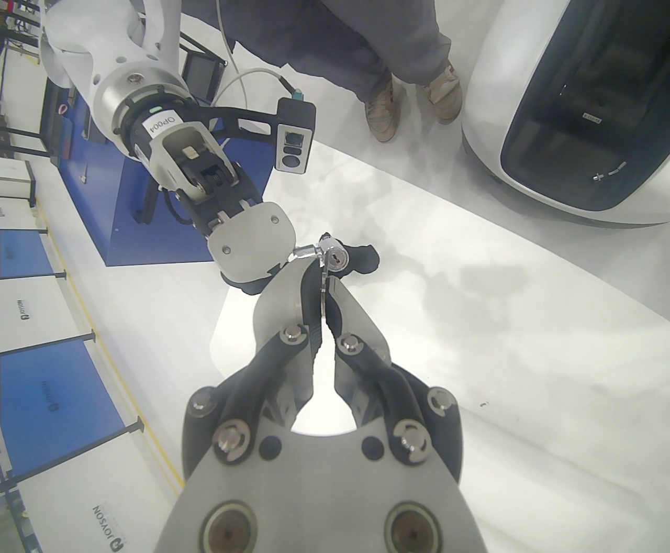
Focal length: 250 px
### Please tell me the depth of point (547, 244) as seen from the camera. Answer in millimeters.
752 mm.

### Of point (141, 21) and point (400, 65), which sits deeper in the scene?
Point (400, 65).

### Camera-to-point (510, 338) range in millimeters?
316 mm.

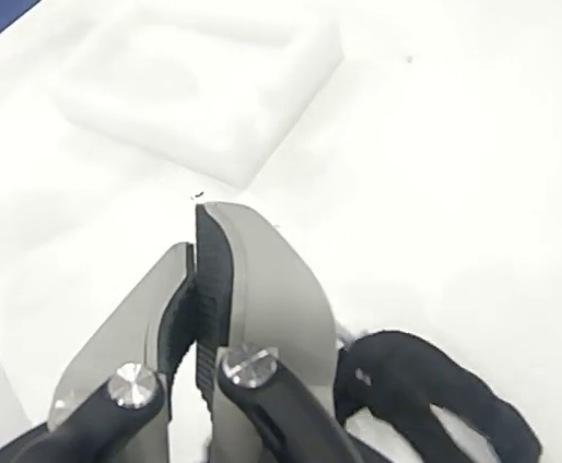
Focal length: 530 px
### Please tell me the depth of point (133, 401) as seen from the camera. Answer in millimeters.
80 mm.

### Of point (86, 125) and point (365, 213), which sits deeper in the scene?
Point (86, 125).

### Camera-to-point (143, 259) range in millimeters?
407 mm.

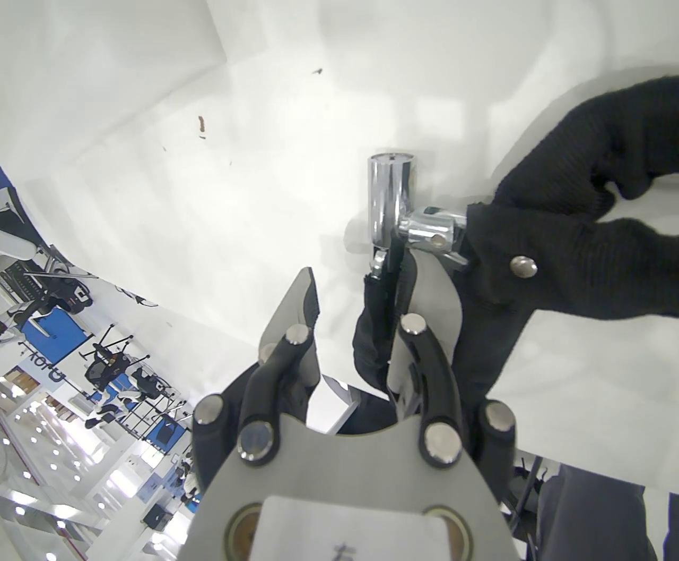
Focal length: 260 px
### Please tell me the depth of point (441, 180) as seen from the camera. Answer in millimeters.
104 mm.

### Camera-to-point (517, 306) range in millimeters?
89 mm.

